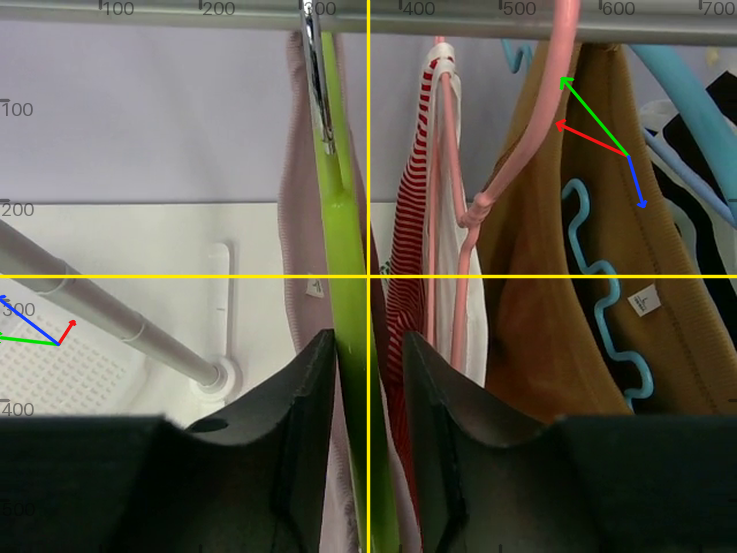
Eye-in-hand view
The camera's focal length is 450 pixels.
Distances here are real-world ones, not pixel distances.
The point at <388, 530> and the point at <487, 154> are 50.8cm apart.
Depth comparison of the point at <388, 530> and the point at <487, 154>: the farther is the point at <487, 154>.
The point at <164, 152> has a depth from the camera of 54.8cm.
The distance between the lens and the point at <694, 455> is 3.2cm.
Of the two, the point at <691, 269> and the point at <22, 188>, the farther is the point at <22, 188>.
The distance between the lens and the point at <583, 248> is 25.5cm.
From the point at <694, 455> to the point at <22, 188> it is 79.0cm.
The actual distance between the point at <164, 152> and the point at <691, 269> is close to 55.2cm.
